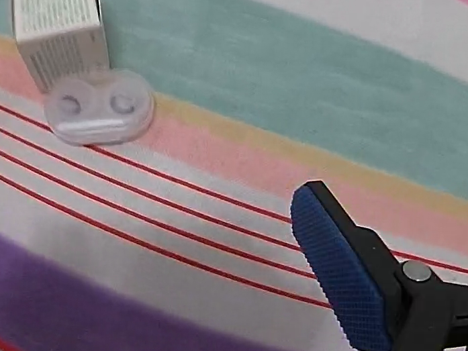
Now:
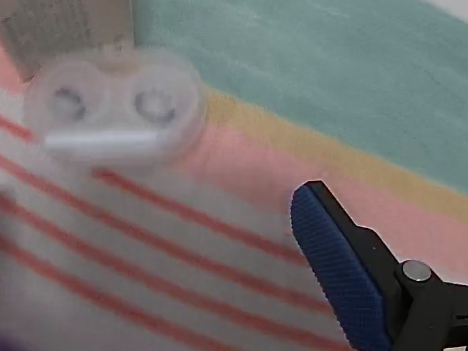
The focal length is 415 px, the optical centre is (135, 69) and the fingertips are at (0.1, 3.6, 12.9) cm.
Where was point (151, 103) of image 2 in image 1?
[119, 102]
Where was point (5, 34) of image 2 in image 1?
[31, 65]
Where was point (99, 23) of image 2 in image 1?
[87, 56]
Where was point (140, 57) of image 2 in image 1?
[113, 75]
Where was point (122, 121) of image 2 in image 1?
[103, 114]
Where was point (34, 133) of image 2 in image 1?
[50, 124]
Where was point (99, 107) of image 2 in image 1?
[88, 106]
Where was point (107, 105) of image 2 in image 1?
[93, 104]
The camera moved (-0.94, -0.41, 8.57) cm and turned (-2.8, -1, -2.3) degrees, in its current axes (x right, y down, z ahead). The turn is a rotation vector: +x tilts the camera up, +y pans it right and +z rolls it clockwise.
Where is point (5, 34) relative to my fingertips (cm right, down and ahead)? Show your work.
Match in image 1: (31, 65)
Lens distortion: small
Corrected for the turn = (31, 65) rotated by (2.8, 1, 2.3) degrees = (39, 41)
Disparity in x = 39 - 5 = 34 px
Pixels from centre = 39 - 135 = -96 px
Depth = (focal length * move right - pixels from centre * move ahead) / disparity = (415 * (-0.94) - (-96) * 8.57) / 34 = (-390.1 - (-822.72)) / 34 = 432.62 / 34 = 12.7 cm
Right of the camera ≈ -4.2 cm
Down from the camera ≈ -1.1 cm
Offset = (right, down, depth) - fingertips = (-4.2, -1.1, 12.7) - (0.1, 3.6, 12.9) = (-4.3, -4.7, -0.2) cm
Between the fingers? no
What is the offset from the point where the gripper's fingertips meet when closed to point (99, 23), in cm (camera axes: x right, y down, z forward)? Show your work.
Match in image 1: (87, 56)
Lens distortion: small
Corrected for the turn = (87, 56) rotated by (2.8, 1, 2.3) degrees = (95, 34)
Disparity in y = 34 - 23 = 11 px
Pixels from centre = 34 - 69 = -35 px
Depth = (focal length * move down - pixels from centre * move ahead) / disparity = (415 * (-0.41) - (-35) * 8.57) / 11 = (-170.15 - (-299.95)) / 11 = 129.8 / 11 = 11.8 cm
Right of the camera = (x - centre x) * depth / focal length = (99 - 135) * 11.8 / 415 = -1.0 cm
Down from the camera = (y - centre y) * depth / focal length = (23 - 69) * 11.8 / 415 = -1.3 cm
Offset = (right, down, depth) - fingertips = (-1.0, -1.3, 11.8) - (0.1, 3.6, 12.9) = (-1.1, -4.9, -1.1) cm
Between the fingers? no
